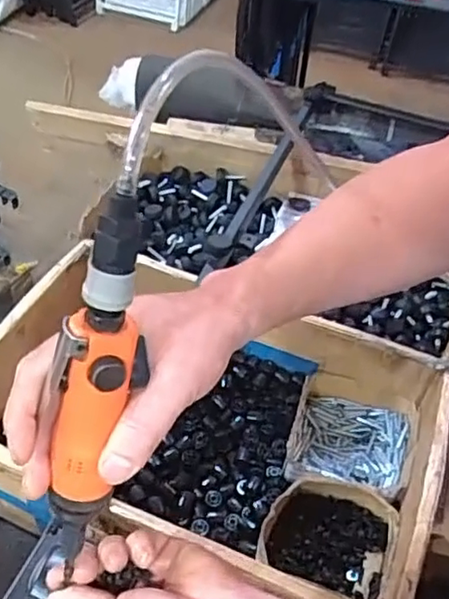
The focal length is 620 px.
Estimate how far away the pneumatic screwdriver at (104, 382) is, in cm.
33.9
